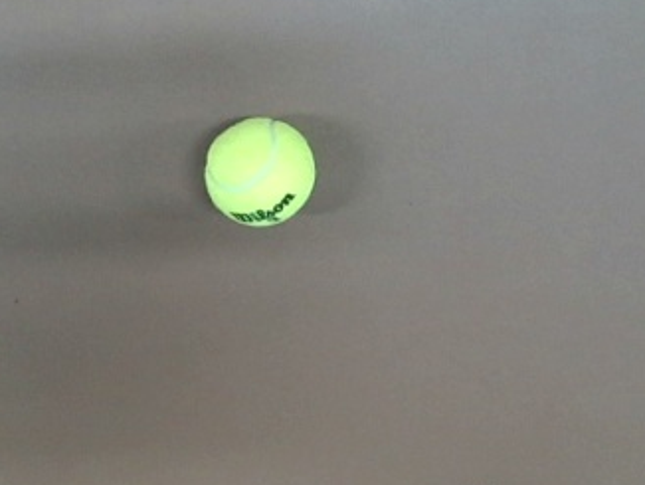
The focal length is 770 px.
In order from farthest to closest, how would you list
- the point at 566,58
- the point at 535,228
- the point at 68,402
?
1. the point at 68,402
2. the point at 535,228
3. the point at 566,58

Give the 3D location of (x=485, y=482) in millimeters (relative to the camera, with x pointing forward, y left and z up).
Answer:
(599, -125, -184)

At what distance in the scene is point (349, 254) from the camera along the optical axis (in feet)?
1.75

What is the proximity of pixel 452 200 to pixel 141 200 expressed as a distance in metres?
0.21

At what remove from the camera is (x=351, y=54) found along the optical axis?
48.8 centimetres

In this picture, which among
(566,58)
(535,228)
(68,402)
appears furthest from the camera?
(68,402)

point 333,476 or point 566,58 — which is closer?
point 566,58

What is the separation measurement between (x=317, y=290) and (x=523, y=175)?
0.16m

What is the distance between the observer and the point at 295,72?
1.613 feet

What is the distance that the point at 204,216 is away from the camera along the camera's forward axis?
0.52 meters

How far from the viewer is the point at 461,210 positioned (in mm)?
525

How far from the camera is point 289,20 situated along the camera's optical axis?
48.1 cm

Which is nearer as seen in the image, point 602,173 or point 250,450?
point 602,173

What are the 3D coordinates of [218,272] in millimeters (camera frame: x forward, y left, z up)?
(538, 74, -21)

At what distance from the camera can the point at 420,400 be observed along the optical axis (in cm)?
57.4

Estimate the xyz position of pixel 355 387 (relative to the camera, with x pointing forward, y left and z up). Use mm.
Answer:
(570, -23, -106)

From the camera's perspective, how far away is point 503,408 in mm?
577

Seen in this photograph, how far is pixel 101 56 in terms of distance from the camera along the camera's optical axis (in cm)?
48.7

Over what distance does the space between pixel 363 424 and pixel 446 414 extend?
0.204ft

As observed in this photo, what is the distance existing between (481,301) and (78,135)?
0.30m

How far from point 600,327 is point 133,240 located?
0.34 m

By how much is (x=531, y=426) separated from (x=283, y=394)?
18.7 cm

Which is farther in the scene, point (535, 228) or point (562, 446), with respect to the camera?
point (562, 446)
